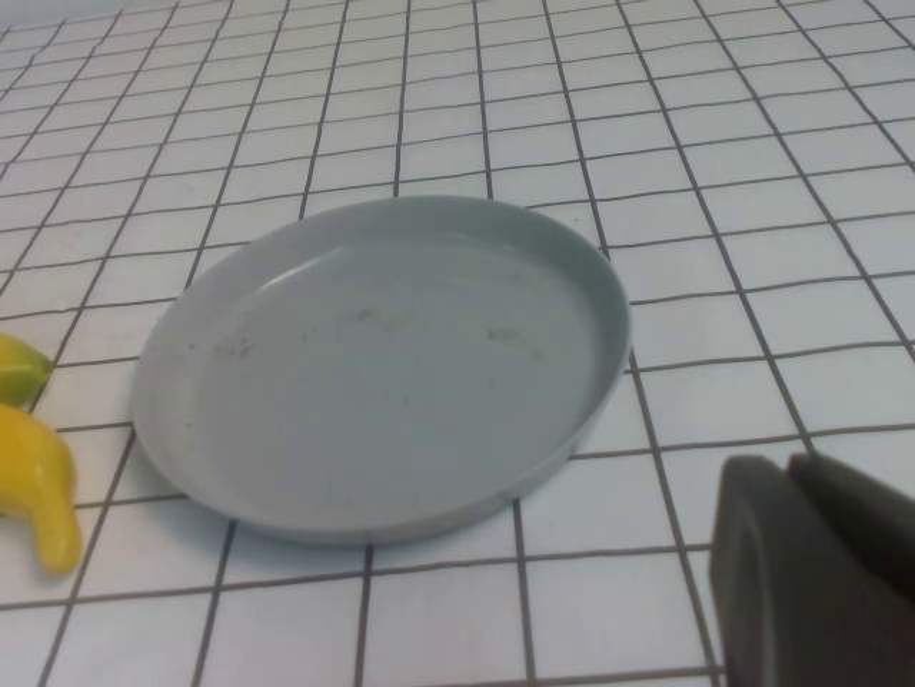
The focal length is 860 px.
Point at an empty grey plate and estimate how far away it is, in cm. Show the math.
Pixel: (386, 367)
Edge pixels: (130, 404), (630, 339)
Size in the image = √((630 - 130)² + (404 - 339)²) = 504 px
Actual size ≈ 19.7 cm
Depth = focal length × actual size / size in the image = 860 × 19.7 / 504 = 33.6 cm
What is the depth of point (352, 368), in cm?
36.6
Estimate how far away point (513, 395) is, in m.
0.34
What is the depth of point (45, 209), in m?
0.52
